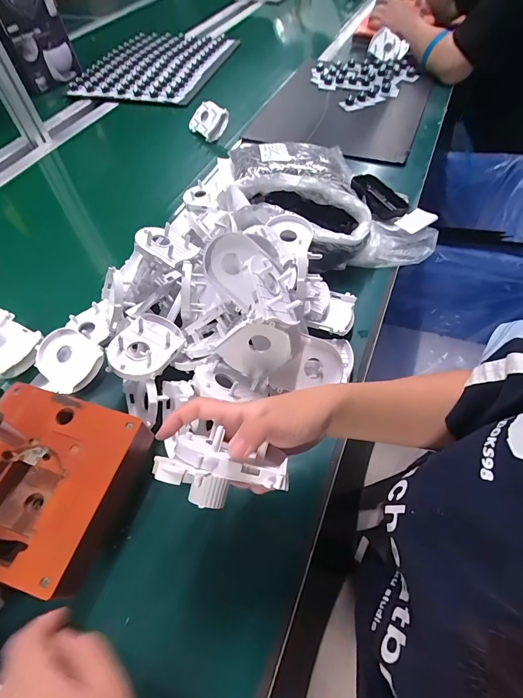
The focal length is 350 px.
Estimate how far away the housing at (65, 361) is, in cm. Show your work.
Edges: (35, 361), (103, 361)
Real size ≈ 8.8 cm
Apparent size = 103 − 35 = 68 px
Depth = focal length × real size ÷ apparent size = 350 × 8.8 ÷ 68 = 45.3 cm
